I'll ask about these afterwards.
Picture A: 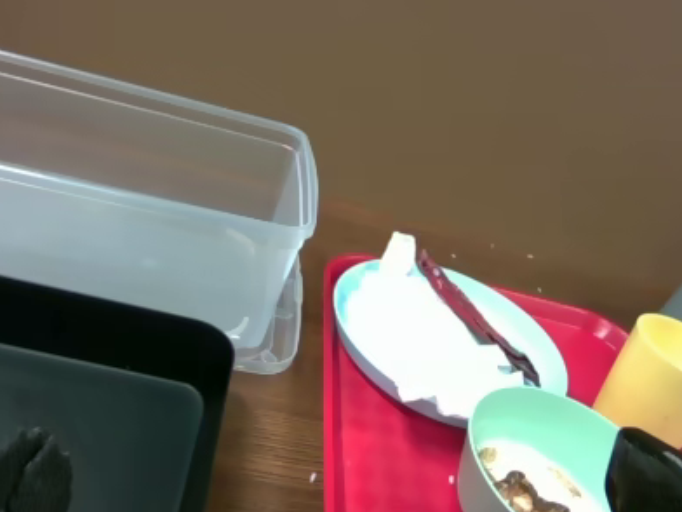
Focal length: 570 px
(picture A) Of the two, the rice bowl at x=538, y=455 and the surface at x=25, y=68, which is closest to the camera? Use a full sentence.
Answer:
Between the rice bowl at x=538, y=455 and the surface at x=25, y=68, the lens is nearest to the rice bowl at x=538, y=455.
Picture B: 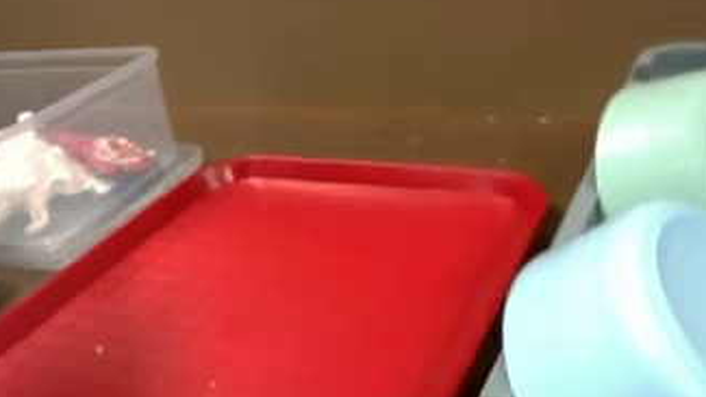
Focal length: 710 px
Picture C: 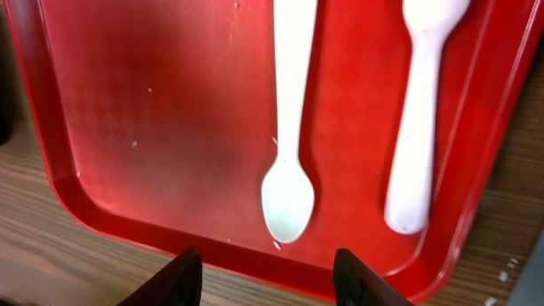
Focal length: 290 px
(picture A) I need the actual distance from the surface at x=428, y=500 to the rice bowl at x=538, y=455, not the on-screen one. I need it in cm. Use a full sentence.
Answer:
The distance from the surface at x=428, y=500 to the rice bowl at x=538, y=455 is 8.3 cm.
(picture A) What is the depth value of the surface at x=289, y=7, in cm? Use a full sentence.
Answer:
Relative to the camera, the surface at x=289, y=7 sits at a depth of 53.0 cm.
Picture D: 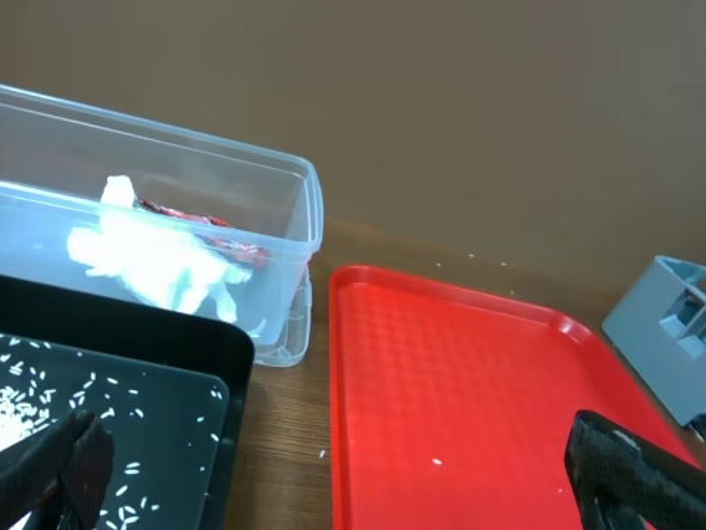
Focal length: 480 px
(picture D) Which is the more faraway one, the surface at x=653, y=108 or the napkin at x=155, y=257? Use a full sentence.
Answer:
Of the pair the surface at x=653, y=108 and the napkin at x=155, y=257, the one farther out is the surface at x=653, y=108.
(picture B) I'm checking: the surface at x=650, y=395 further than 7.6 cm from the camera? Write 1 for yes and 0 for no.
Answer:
1
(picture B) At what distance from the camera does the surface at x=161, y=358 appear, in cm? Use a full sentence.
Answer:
The surface at x=161, y=358 has a depth from the camera of 41.4 cm.
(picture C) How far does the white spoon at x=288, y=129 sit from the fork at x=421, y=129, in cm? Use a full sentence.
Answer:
The real-world distance between the fork at x=421, y=129 and the white spoon at x=288, y=129 is approximately 7.0 cm.
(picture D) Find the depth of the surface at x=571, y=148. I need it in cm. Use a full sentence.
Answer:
Along the camera's viewing axis, the surface at x=571, y=148 is 60.6 cm out.
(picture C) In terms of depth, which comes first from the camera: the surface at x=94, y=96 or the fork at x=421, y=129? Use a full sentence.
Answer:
Of the surface at x=94, y=96 and the fork at x=421, y=129, the lower depth value goes to the fork at x=421, y=129.
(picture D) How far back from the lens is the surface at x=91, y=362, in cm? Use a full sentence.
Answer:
From the lens, the surface at x=91, y=362 is about 30.5 cm away.
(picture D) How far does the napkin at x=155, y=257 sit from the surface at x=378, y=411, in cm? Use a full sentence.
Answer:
The estimated distance from the napkin at x=155, y=257 to the surface at x=378, y=411 is 19.0 cm.
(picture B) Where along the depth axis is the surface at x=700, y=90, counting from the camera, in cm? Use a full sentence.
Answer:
The z-distance from the camera to the surface at x=700, y=90 is 28.4 cm.
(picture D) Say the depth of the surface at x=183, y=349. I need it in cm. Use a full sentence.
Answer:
The estimated depth of the surface at x=183, y=349 from the camera is 31.8 cm.
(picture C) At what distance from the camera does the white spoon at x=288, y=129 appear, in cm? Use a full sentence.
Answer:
The white spoon at x=288, y=129 lies at roughly 16.8 cm from the camera.
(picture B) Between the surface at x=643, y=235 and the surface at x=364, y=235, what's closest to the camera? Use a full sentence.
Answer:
Comparing how far the surface at x=643, y=235 and the surface at x=364, y=235 are from the camera, the nearer is the surface at x=643, y=235.
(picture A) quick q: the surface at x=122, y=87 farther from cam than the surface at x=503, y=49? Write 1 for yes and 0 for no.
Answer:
0
